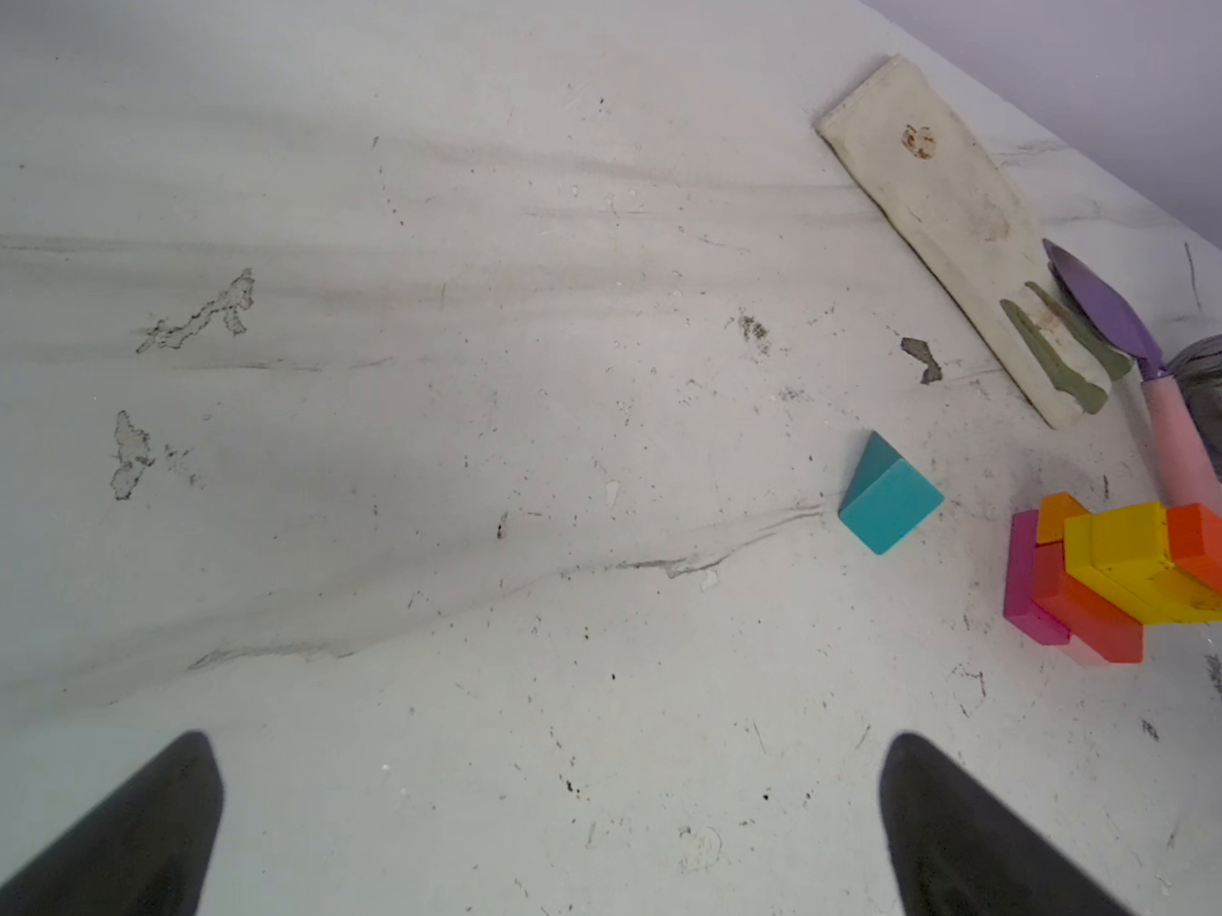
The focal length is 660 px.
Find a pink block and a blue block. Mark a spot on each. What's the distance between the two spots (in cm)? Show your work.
Pink block: pixel (1038, 625), depth ≈ 33.8 cm
Blue block: pixel (889, 499), depth ≈ 31.9 cm
Offset across the image ≈ 10.7 cm
Depth offset = 33.8 - 31.9 = 1.9 cm
Distance = √(offset across the image² + depth offset²) = √(10.7² + 1.9²) = 10.9 cm
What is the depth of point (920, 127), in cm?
45.1
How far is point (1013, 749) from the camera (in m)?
0.320
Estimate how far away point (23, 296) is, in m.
0.223
